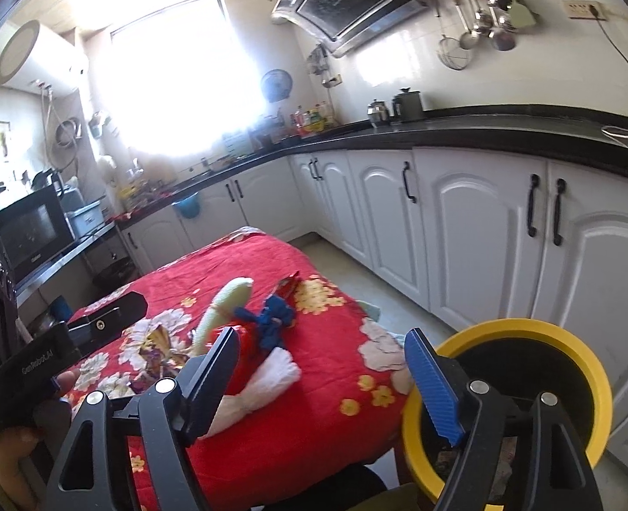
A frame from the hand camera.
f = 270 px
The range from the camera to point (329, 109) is 1.94 m.
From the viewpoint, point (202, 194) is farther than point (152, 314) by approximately 1.12 m.
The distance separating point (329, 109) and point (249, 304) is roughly 1.99 m.
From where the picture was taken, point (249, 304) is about 0.44 m away.
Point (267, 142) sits 2.09 m from the camera.
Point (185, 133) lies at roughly 1.90 m from the camera.
